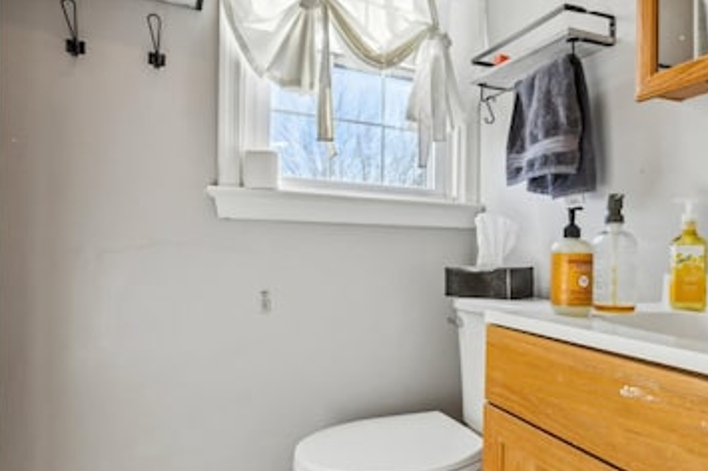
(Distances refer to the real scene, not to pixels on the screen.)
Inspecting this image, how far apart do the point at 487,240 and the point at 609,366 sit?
0.95 m

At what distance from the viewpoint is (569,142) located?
123 centimetres

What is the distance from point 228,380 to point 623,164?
1.22 metres

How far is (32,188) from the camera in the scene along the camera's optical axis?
134 cm

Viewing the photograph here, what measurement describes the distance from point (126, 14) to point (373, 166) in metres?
0.80

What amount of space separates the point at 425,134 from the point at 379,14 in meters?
0.40

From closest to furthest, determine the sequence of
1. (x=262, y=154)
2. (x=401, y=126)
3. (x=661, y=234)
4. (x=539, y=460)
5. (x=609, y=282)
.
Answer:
(x=539, y=460) < (x=609, y=282) < (x=661, y=234) < (x=262, y=154) < (x=401, y=126)

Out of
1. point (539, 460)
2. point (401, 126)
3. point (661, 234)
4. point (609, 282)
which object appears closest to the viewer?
point (539, 460)

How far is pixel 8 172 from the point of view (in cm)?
132

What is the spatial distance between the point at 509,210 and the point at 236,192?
87cm

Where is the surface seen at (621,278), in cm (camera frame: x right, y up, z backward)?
(53, -9, -93)

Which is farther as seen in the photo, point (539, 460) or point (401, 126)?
point (401, 126)

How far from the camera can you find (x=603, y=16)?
1236 mm

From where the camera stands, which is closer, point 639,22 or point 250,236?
point 639,22

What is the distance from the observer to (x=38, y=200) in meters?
1.34

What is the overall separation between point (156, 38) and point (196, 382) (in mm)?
950

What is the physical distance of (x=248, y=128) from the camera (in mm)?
1522

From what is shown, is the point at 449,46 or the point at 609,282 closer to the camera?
the point at 609,282

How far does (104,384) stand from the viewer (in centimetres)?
136

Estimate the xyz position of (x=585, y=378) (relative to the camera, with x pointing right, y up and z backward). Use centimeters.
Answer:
(32, -20, -66)

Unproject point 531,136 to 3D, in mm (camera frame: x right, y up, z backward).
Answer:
(489, 265, -1337)

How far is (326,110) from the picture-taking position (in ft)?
4.92

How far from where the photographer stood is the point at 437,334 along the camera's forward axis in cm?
168
